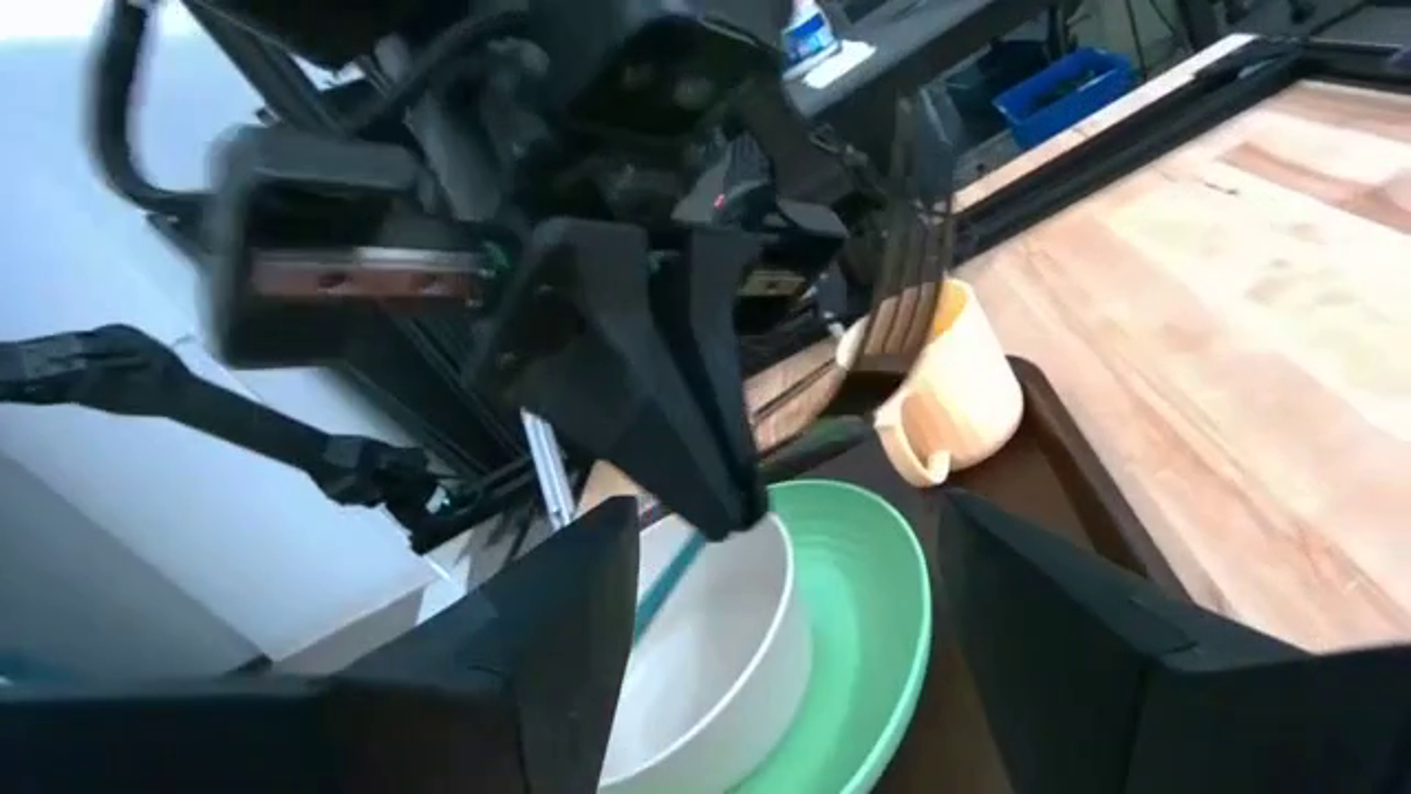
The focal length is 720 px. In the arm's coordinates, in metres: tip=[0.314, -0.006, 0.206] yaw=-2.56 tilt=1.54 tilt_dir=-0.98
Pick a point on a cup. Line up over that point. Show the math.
Cup: at (949, 420)
Spot straight below the gripper: below the image
Gap right in the image: about 0.042 m
Gap up in the image: about 0.272 m
Image right, in the arm's axes = (cos(yaw), sin(yaw)) = (cos(-2.56), sin(-2.56)) = (-0.836, -0.549)
Image up, in the arm's axes = (-sin(yaw), cos(yaw)) = (0.549, -0.836)
Move = gap right * image right + gap up * image up = 0.042 * (-0.836, -0.549) + 0.272 * (0.549, -0.836) = (0.114, -0.250) m
Target = tip + move = (0.314, -0.006) + (0.114, -0.250) = (0.428, -0.256) m
Length of the move = sqrt(0.114^2 + (-0.250)^2) = 0.275 m
Already lined up (within 0.02 m)? 0.275 >= 0.02, so no
